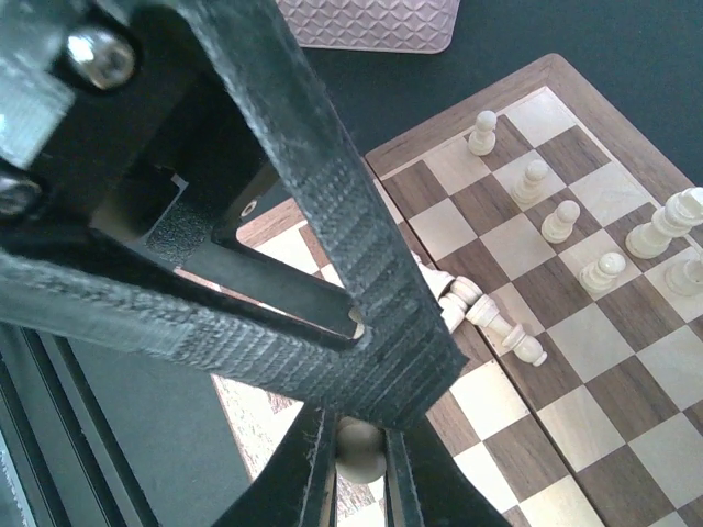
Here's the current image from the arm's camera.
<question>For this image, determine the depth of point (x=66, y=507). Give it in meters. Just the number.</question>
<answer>0.257</answer>
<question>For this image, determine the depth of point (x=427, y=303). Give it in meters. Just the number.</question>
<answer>0.061</answer>
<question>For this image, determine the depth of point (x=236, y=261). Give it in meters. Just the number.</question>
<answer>0.113</answer>
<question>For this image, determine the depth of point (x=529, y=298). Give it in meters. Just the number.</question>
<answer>0.228</answer>
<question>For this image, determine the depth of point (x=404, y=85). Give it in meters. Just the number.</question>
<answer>0.318</answer>
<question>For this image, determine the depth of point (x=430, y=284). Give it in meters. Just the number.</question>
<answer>0.225</answer>
